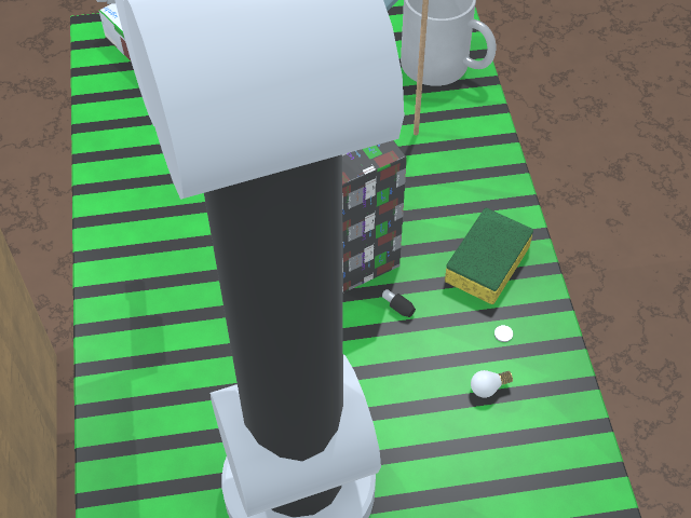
depth at the plug at (400, 303) (centimeters): 109.6
depth at point (409, 50) (centimeters): 126.6
depth at the mug at (443, 40) (centimeters): 123.2
depth at the sponge at (488, 256) (centimeters): 111.0
depth at point (254, 507) (centimeters): 86.1
depth at point (462, 11) (centimeters): 127.9
nearer the camera, point (476, 215) or point (577, 496): point (577, 496)
closest to lens, point (597, 113) or the bulb at (489, 382): bulb at (489, 382)
